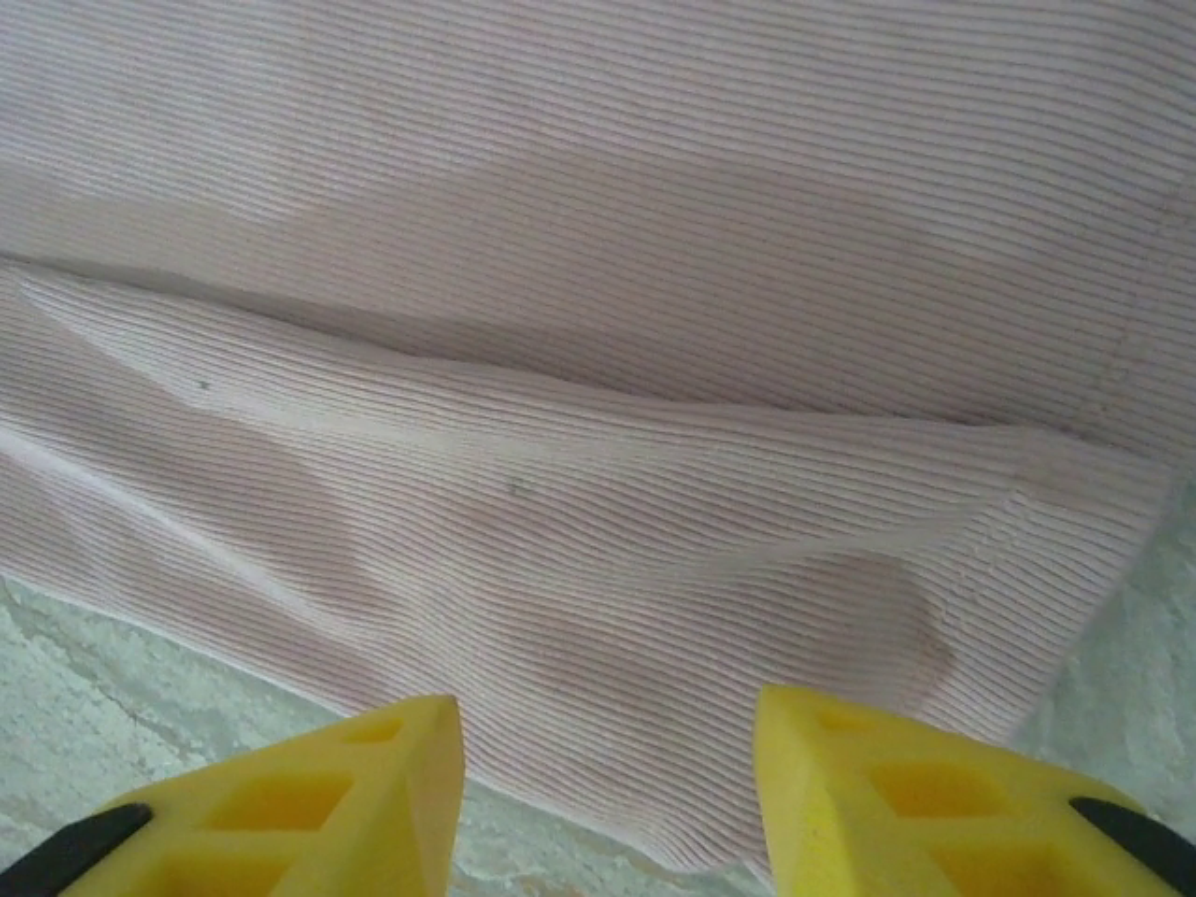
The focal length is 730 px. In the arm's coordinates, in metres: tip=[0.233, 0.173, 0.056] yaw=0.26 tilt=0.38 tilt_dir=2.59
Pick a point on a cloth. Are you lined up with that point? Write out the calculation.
Cloth: pixel (591, 369)
Where the gripper would land: (669, 603)
Gap right in the image ≈ -0.013 m
Gap up in the image ≈ 0.043 m
Image right, in the arm's axes = (cos(yaw), sin(yaw)) = (cos(0.26), sin(0.26)) = (0.966, 0.257)
Image up, in the arm's axes = (-sin(yaw), cos(yaw)) = (-0.257, 0.966)
Move = gap right · image right + gap up · image up = -0.013 · (0.966, 0.257) + 0.043 · (-0.257, 0.966) = (-0.024, 0.038) m
Target = tip + move = (0.233, 0.173) + (-0.024, 0.038) = (0.209, 0.211) m
Distance to move = √((-0.024)² + 0.038²) = 0.045 m
Lined up (within 0.02 m)? 0.045 ≥ 0.02, so no
